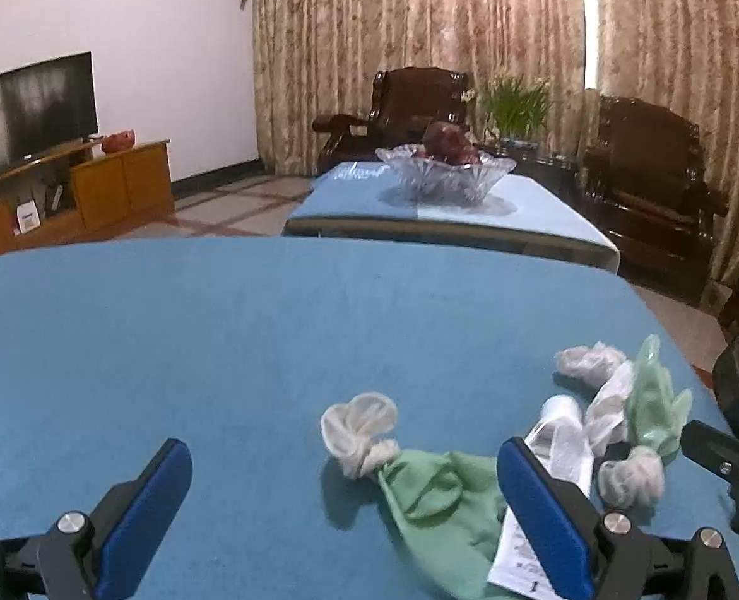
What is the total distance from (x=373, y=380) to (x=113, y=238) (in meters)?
2.700

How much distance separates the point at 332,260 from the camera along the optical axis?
458mm

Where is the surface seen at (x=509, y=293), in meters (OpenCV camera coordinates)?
(0.149, -0.009, 0.395)

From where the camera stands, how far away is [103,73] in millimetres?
2048

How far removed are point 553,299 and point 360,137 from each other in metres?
2.473

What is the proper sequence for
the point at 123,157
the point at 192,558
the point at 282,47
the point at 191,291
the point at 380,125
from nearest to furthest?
the point at 192,558
the point at 191,291
the point at 123,157
the point at 380,125
the point at 282,47

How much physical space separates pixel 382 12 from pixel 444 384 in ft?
10.747

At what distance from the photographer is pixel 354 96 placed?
2984 mm

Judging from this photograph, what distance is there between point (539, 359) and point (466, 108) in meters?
2.685

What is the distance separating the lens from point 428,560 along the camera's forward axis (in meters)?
0.143

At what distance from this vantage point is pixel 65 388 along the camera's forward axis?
24.7cm

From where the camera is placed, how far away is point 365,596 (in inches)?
5.40

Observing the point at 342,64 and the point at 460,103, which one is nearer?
the point at 460,103

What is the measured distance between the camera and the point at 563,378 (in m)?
0.274

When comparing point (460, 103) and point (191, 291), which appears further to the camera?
point (460, 103)

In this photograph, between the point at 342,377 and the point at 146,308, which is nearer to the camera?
the point at 342,377

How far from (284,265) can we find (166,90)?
3225mm

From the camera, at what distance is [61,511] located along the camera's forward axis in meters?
0.151

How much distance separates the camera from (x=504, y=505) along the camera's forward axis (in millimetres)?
159

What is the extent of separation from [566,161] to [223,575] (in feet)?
7.326

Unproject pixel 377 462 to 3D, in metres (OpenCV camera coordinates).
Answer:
(0.005, 0.081, 0.182)

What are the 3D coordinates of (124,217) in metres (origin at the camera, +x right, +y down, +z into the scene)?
(-1.729, -0.636, 2.330)

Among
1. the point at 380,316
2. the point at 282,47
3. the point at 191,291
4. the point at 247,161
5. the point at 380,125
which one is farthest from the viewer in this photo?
the point at 247,161
